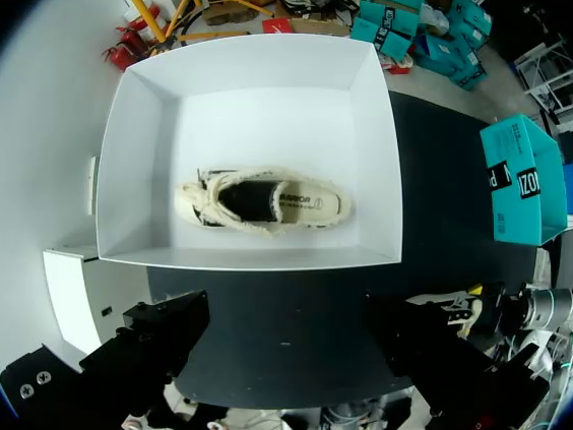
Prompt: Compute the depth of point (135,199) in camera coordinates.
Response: 29 centimetres.

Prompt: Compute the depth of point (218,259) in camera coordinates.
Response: 25 centimetres.

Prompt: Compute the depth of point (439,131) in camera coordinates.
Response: 35 centimetres.

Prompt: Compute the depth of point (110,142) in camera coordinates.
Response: 22 centimetres.

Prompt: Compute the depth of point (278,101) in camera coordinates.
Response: 35 centimetres.

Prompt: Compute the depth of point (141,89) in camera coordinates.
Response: 27 centimetres.

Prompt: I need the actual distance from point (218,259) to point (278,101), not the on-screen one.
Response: 28 centimetres.

